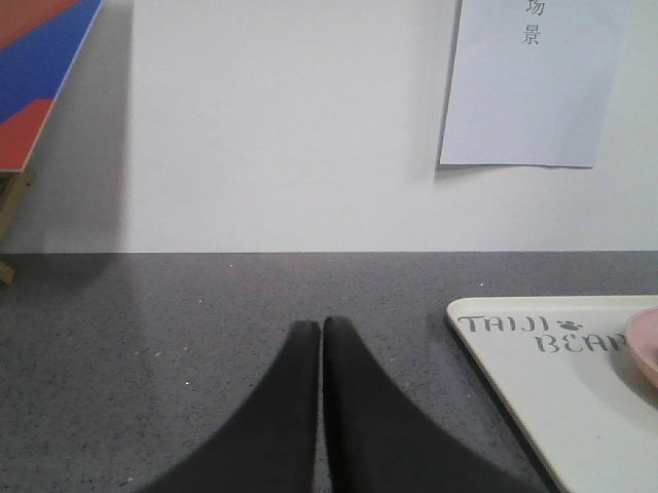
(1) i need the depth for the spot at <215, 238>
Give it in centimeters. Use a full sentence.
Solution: The distance from the camera to the spot at <215, 238> is 66.1 centimetres.
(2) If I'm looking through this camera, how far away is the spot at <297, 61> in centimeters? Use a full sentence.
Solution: The photo places the spot at <297, 61> at a depth of 60.4 centimetres.
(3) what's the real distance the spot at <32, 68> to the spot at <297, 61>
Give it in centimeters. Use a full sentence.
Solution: A straight line from the spot at <32, 68> to the spot at <297, 61> would be 28.8 centimetres long.
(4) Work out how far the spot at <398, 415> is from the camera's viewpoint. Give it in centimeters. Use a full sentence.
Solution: Looking through the camera, the spot at <398, 415> is about 7.7 centimetres away.
